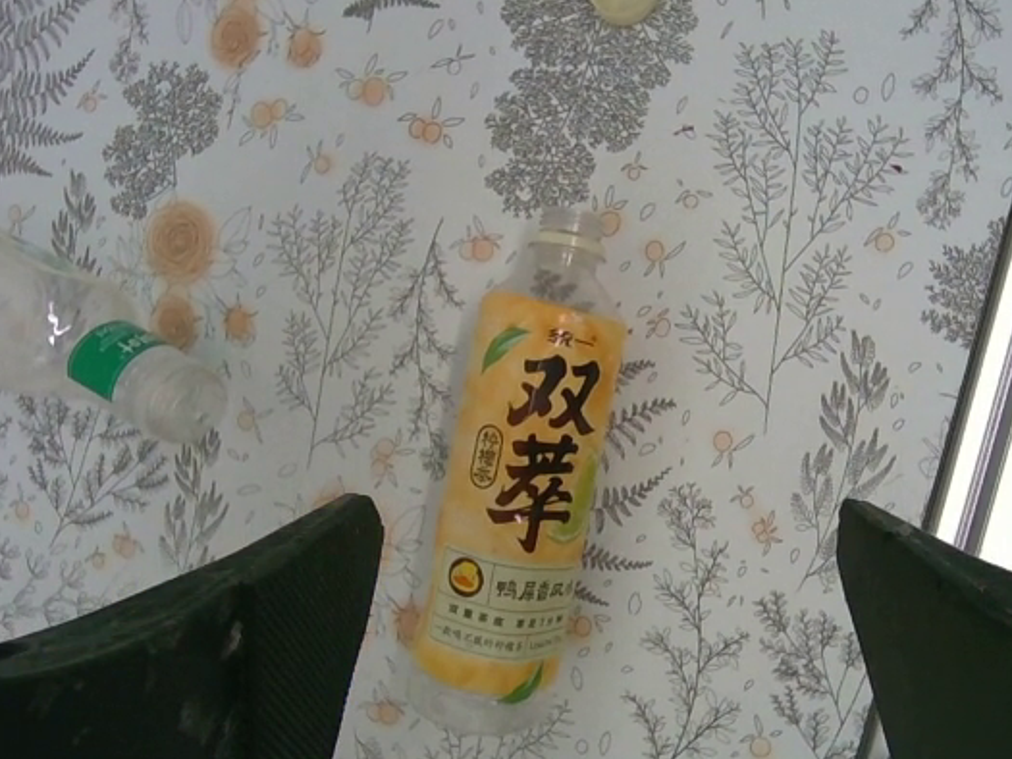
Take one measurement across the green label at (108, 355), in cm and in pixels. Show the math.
Actual size ≈ 3.5 cm
Endpoints: (81, 384), (137, 326)
Apparent size = √((137 − 81)² + (384 − 326)²) = 81 px
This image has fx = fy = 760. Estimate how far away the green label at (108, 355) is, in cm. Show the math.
Depth = focal length × actual size / apparent size = 760 × 3.5 / 81 = 32.8 cm
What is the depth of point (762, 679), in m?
0.33
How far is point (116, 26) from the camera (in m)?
0.39
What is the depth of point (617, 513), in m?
0.34
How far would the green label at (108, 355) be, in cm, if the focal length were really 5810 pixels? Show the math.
Depth = focal length × actual size / apparent size = 5810 × 3.5 / 81 = 251.0 cm
